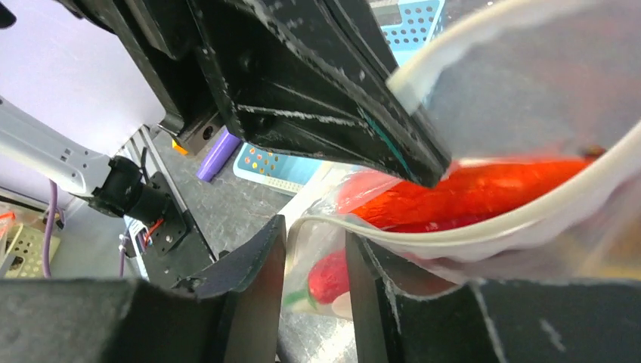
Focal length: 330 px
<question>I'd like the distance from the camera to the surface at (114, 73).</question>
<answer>713 millimetres</answer>
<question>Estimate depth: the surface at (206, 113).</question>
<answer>127 millimetres</answer>
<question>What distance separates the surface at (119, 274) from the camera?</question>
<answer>584 millimetres</answer>
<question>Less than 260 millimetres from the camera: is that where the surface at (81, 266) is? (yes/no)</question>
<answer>no</answer>
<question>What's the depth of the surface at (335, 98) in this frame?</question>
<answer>111 millimetres</answer>
